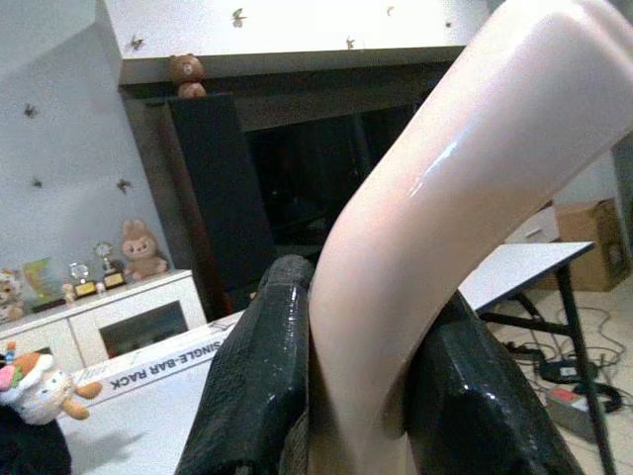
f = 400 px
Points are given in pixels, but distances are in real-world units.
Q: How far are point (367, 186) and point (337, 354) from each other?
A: 2.9 centimetres
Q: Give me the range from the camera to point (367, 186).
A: 6.7 centimetres
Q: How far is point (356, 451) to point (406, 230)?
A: 4.1 centimetres
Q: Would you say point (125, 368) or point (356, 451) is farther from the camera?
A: point (125, 368)
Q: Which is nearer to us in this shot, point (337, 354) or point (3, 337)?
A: point (337, 354)
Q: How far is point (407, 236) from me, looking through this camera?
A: 6.0 centimetres
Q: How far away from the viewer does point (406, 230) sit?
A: 6.0 centimetres
